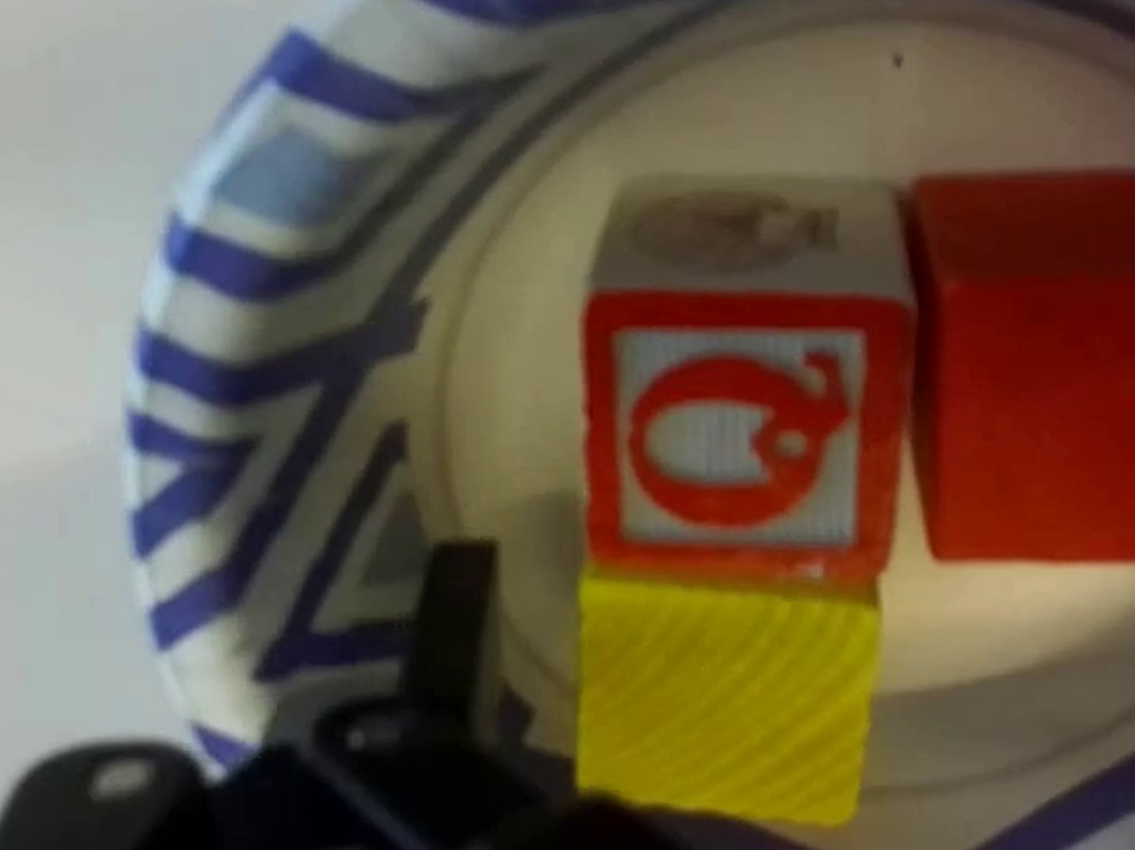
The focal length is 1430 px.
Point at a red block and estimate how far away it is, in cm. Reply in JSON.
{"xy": [1091, 373], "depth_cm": 13.3}
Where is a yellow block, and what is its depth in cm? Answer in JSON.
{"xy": [730, 696], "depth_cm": 14.6}
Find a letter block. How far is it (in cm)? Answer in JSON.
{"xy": [745, 392], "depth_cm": 13.2}
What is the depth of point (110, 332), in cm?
16.6
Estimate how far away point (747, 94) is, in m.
0.146
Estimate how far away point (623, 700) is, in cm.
14.8
